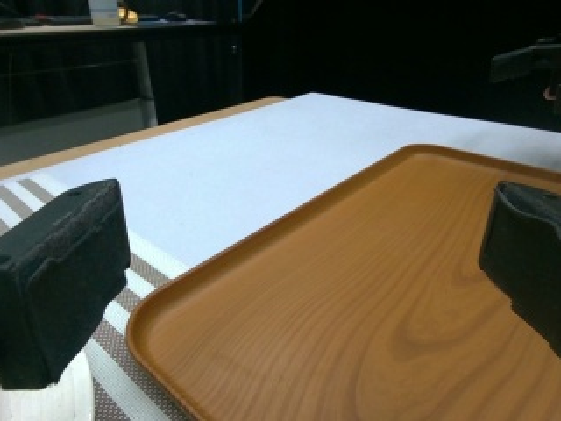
The estimated depth of the surface at (x=160, y=146) from the camera is 46.1 cm.
From the viewpoint of this photo, the surface at (x=291, y=239) is 27.5 cm away.
Straight-line distance, the surface at (x=328, y=167) to the surface at (x=165, y=374): 28.4 cm.
Of the surface at (x=328, y=167) and the surface at (x=165, y=374), the more distant from the viewpoint is the surface at (x=328, y=167).
The surface at (x=347, y=142) sits 47.8 cm from the camera.
In this image, the depth of the surface at (x=223, y=228) is roughly 29.4 cm.
